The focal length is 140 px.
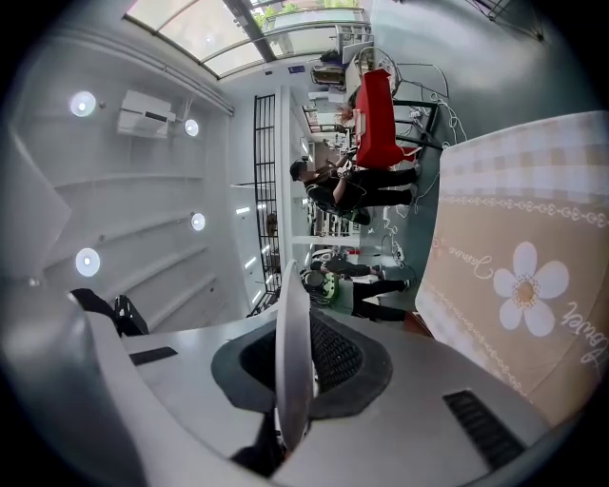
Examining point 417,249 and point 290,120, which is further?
point 290,120

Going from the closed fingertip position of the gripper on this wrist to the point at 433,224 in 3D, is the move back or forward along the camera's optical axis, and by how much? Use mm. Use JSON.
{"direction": "forward", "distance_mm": 1048}

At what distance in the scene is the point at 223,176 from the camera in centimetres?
474.3

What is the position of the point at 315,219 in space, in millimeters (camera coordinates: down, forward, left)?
(-692, 4901, -302)

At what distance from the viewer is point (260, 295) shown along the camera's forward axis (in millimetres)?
6342

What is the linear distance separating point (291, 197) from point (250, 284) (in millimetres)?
4422

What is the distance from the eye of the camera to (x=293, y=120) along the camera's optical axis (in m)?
4.125

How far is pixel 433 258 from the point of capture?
43.3cm

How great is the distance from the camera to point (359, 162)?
54.66 inches

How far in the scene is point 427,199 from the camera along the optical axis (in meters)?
1.233

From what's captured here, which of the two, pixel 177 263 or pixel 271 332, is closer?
pixel 271 332

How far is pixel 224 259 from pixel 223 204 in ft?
7.185

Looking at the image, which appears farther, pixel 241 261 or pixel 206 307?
pixel 241 261

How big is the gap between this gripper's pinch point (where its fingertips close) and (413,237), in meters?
1.962

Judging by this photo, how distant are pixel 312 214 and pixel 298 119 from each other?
3665mm

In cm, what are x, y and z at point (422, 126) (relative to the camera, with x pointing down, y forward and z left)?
(-126.3, 107.9, -128.4)

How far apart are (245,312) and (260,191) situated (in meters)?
5.376

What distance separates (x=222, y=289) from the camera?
537.0 cm

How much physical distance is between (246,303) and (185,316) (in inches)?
110.57

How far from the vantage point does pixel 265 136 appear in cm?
417.3

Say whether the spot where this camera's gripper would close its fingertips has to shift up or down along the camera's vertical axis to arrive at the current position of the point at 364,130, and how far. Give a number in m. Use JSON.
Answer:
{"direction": "up", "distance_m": 0.990}

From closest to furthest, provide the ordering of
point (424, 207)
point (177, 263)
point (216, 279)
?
point (424, 207)
point (177, 263)
point (216, 279)

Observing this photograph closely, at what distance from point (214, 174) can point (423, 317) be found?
20.236 ft

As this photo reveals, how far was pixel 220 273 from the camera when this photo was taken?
207.24 inches

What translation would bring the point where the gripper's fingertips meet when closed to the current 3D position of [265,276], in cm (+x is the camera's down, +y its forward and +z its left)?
(157.4, 593.4, 177.6)

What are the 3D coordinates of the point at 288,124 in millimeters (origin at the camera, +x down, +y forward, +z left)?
(-3695, 3856, 573)

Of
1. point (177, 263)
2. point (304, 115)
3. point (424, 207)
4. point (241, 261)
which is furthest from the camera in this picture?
point (241, 261)
